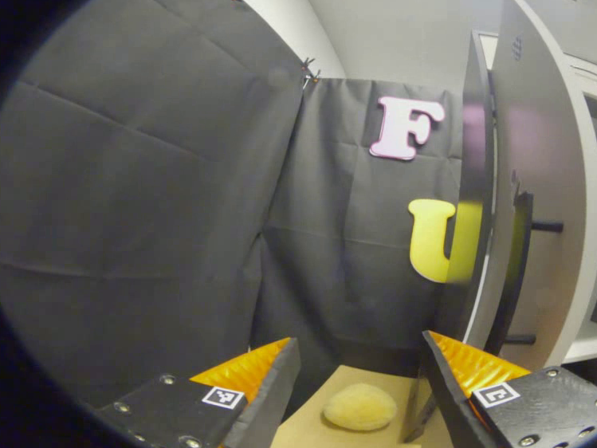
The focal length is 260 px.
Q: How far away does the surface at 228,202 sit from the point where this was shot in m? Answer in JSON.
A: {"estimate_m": 0.807}
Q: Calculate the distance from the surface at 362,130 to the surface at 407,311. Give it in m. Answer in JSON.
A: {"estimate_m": 0.796}
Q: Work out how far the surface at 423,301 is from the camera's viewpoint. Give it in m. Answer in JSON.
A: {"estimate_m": 0.724}
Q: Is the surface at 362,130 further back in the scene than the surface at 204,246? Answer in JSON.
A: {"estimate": true}
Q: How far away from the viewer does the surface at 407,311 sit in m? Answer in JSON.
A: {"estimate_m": 0.743}
